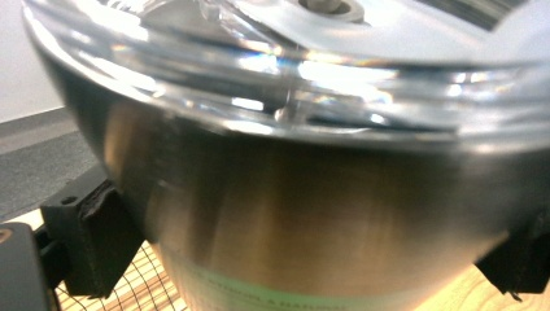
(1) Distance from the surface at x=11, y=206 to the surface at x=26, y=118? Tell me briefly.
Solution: Just about 55 centimetres.
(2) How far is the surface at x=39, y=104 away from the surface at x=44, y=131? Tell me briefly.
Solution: Just about 14 centimetres.
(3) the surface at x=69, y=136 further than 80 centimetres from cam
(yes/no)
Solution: Yes
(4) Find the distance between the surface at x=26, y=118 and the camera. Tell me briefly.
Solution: Roughly 139 centimetres.
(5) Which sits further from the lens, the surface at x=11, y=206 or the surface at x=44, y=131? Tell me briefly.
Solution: The surface at x=44, y=131, I'd say.
